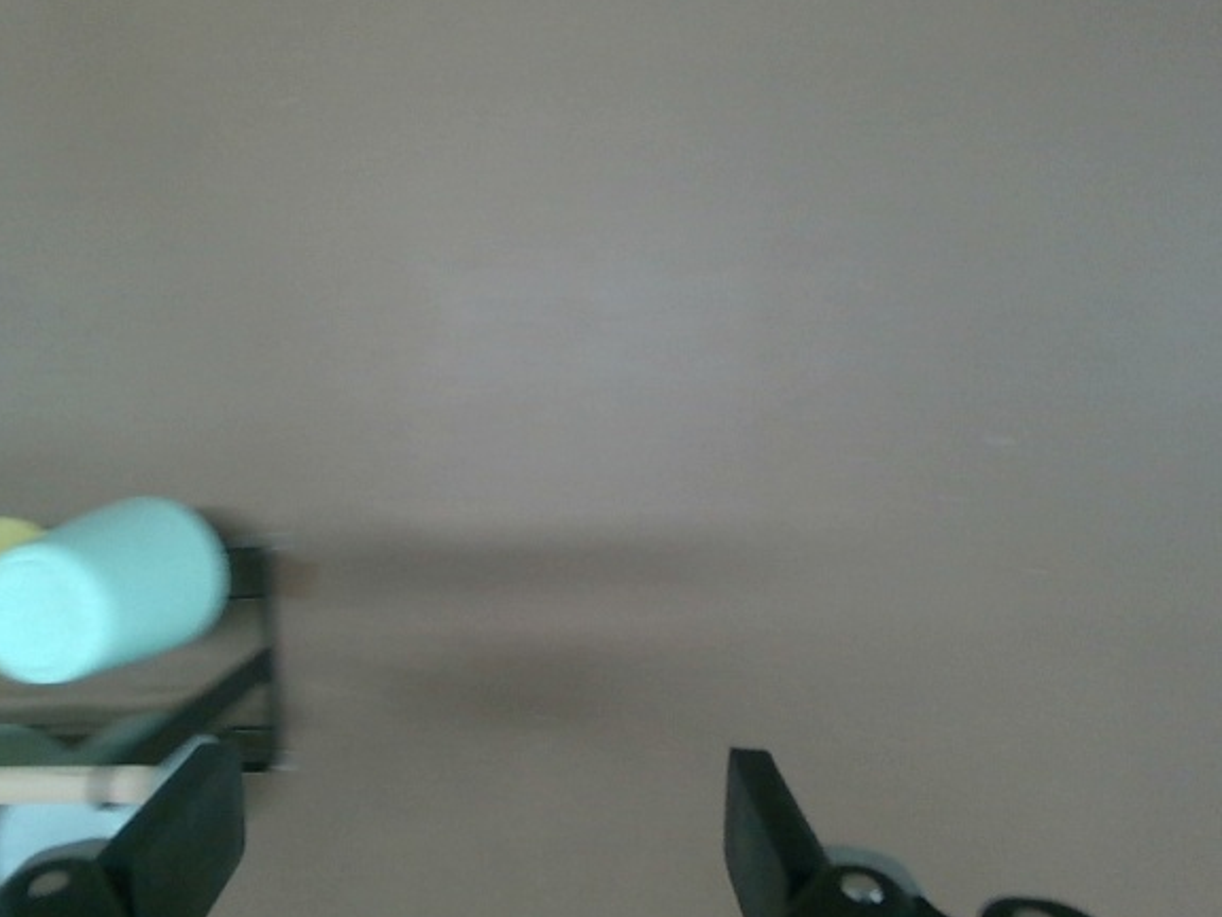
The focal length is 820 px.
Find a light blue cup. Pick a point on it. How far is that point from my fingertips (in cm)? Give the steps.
Where the fingertips would meet: at (494, 767), depth ≈ 16.4 cm
Light blue cup: at (115, 586), depth ≈ 34.1 cm
Forward = object depth - fingertip depth = 34.1 - 16.4 = 17.7 cm
Right of the fingertips ≈ -17.0 cm
Down from the fingertips ≈ -1.0 cm
Total distance = √(forward² + right² + down²) = √(17.7² + (-17.0)² + (-1.0)²) = 24.6 cm
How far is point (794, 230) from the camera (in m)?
0.465
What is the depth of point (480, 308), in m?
0.471
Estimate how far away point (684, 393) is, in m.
0.472
